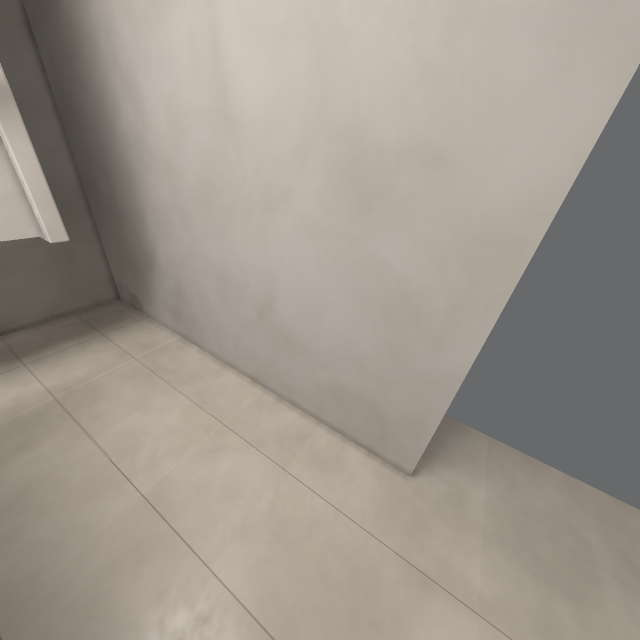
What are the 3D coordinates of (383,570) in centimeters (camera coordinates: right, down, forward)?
(25.2, 99.5, 103.7)

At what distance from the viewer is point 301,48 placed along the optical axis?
835 mm

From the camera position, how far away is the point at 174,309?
6.538ft

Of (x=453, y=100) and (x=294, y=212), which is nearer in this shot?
(x=453, y=100)

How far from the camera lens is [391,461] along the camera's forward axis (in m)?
1.391

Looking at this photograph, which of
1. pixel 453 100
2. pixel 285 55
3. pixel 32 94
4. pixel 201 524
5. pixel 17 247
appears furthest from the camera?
pixel 17 247

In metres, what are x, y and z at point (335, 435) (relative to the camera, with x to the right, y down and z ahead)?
(0.090, 0.672, 1.519)

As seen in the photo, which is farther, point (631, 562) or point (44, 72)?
point (44, 72)

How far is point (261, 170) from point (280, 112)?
217 millimetres

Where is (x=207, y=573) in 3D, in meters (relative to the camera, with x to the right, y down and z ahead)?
(-0.420, 0.946, 0.974)

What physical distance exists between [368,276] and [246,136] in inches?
29.95

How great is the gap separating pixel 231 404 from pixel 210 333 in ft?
1.766

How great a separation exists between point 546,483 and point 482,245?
58.00 inches

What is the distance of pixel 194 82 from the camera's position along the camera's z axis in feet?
3.593

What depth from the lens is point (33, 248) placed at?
1.878 metres

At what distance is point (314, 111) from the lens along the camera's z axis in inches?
35.08

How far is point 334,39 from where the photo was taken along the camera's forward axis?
78.0 centimetres

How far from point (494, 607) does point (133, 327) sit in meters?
2.688

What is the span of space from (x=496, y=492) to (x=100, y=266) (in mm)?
3251

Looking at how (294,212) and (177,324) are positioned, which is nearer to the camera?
(294,212)

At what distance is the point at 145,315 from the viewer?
7.587 ft

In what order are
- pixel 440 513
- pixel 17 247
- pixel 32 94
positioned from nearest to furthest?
1. pixel 440 513
2. pixel 32 94
3. pixel 17 247

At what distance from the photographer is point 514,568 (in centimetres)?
108.9
